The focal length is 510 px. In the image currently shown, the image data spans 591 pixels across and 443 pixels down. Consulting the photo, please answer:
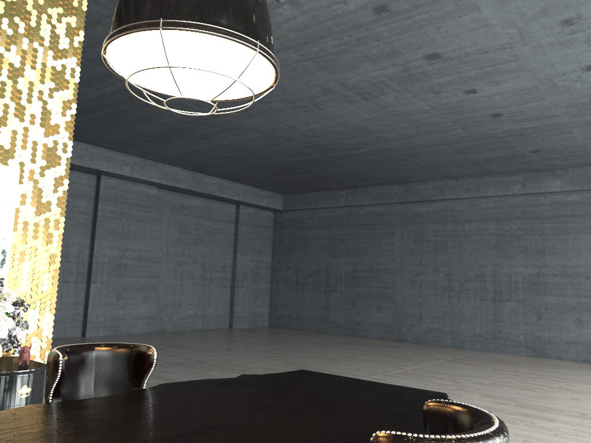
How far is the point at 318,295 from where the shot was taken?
1573 centimetres

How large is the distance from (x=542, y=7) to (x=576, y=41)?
3.22ft

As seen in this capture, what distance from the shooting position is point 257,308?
1639 cm

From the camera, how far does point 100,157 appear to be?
1171cm

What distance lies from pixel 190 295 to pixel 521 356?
28.4ft

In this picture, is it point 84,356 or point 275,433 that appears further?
point 84,356

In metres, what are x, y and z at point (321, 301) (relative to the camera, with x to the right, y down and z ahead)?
(0.80, 2.60, 15.62)

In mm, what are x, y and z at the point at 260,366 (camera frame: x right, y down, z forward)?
(-599, 2579, 8781)

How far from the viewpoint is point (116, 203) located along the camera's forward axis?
12.6m

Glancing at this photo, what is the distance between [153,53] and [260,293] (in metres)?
14.9

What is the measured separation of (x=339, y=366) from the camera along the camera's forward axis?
9.17 metres

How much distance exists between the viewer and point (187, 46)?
82.9 inches

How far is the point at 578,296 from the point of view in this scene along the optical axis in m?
11.4

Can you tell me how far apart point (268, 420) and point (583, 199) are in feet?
38.7

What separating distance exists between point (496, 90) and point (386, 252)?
7.63 m

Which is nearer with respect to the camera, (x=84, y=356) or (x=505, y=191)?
(x=84, y=356)

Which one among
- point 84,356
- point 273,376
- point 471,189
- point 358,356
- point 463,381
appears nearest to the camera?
point 84,356

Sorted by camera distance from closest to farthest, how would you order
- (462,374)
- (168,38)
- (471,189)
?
(168,38), (462,374), (471,189)

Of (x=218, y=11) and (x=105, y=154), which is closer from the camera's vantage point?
(x=218, y=11)

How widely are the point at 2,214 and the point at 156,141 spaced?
693 centimetres

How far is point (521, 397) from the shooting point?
7.17 metres

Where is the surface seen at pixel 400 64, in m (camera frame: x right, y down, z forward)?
(1.38, -1.98, 6.70)

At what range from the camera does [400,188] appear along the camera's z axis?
1428 cm
